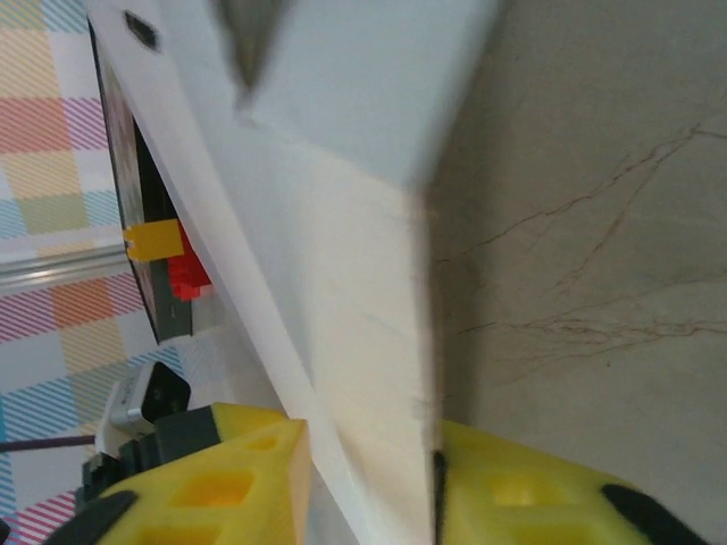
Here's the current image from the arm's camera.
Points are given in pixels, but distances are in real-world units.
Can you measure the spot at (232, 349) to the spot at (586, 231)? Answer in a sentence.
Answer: The spot at (586, 231) lies at a distance from the spot at (232, 349) of about 0.356 m.
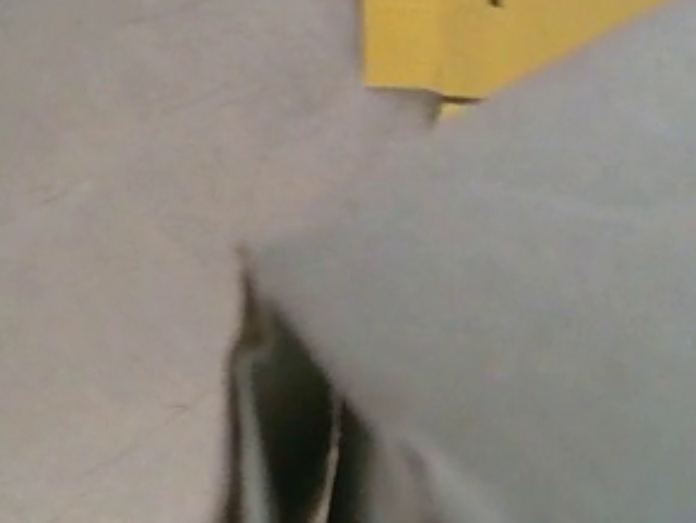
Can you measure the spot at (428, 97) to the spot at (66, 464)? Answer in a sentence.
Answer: The spot at (66, 464) lies at a distance from the spot at (428, 97) of about 0.204 m.
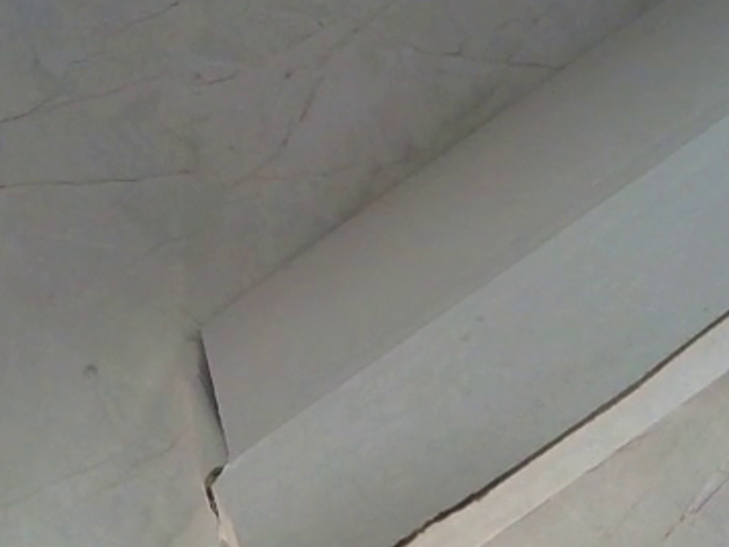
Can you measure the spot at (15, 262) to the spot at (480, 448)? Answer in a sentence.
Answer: The spot at (480, 448) lies at a distance from the spot at (15, 262) of about 0.157 m.
